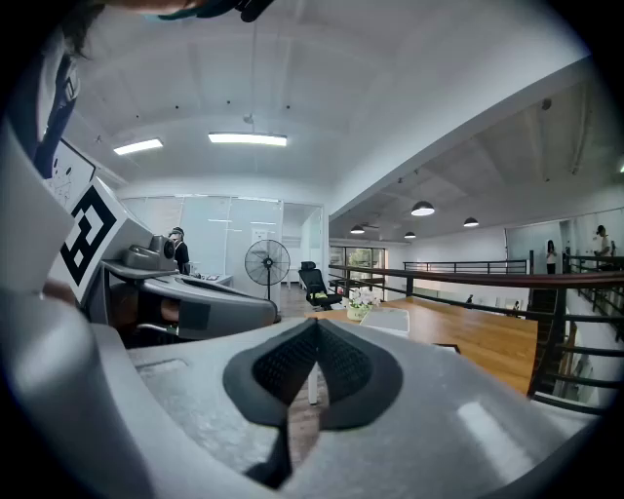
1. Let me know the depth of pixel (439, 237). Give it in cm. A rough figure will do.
506 cm, roughly.
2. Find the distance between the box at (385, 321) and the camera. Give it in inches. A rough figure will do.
Its depth is about 22 in.
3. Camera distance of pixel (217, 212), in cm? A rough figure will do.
It's 278 cm away.
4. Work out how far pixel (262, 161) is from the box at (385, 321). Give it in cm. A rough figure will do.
Around 361 cm.
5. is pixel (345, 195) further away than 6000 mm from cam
no
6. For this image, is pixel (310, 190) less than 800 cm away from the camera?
yes
